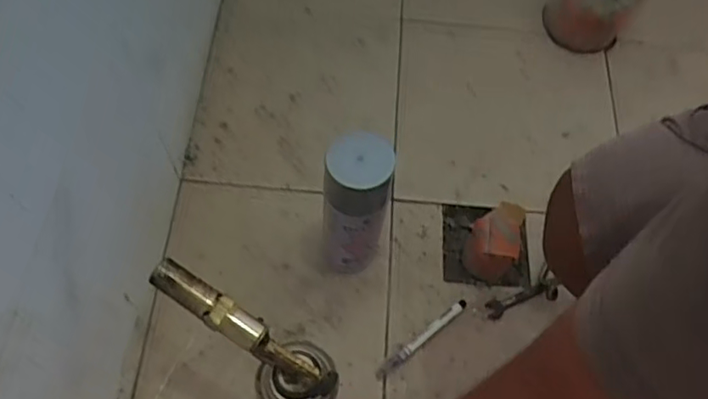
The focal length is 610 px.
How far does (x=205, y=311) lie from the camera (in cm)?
43.1

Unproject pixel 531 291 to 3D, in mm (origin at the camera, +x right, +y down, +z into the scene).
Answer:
(204, 106, 699)

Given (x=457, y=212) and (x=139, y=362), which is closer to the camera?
(x=139, y=362)

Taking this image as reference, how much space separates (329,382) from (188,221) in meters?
0.350

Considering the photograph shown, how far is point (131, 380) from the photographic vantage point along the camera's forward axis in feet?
2.006

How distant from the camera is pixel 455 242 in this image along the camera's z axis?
741 mm

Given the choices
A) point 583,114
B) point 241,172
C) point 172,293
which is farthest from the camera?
point 583,114

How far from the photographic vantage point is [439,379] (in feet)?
2.127

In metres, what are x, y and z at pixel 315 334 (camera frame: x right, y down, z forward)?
(-0.043, 0.149, 0.672)

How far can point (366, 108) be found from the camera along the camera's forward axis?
0.876 m

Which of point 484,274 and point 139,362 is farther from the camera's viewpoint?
point 484,274

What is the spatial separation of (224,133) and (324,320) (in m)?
0.289

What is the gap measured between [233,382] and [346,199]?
0.818 feet

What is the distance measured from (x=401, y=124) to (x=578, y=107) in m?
0.316

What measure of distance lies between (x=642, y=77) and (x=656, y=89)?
60 mm

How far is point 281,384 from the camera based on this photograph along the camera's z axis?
46.7cm

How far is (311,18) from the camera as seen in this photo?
2.996 feet

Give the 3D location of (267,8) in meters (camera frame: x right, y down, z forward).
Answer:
(-0.132, -0.293, 0.931)

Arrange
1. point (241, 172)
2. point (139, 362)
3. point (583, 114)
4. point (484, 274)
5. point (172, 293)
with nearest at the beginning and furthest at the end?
point (172, 293), point (139, 362), point (484, 274), point (241, 172), point (583, 114)

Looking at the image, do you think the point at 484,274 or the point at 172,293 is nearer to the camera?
the point at 172,293

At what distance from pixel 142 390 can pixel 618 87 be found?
86.9cm

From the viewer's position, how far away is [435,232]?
2.448ft

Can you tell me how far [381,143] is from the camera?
1.836 feet
